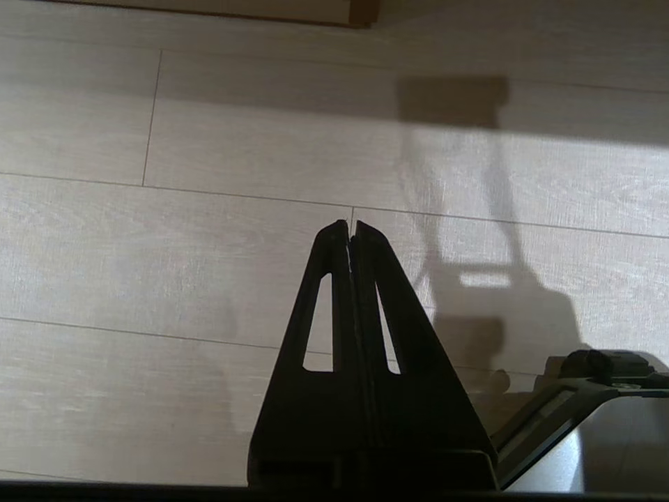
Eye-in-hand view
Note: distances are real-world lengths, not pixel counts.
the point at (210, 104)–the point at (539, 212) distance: 47cm.
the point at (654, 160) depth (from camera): 63cm.
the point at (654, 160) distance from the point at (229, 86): 59cm.
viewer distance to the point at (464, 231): 62cm.
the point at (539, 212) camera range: 62cm.
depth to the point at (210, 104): 62cm.
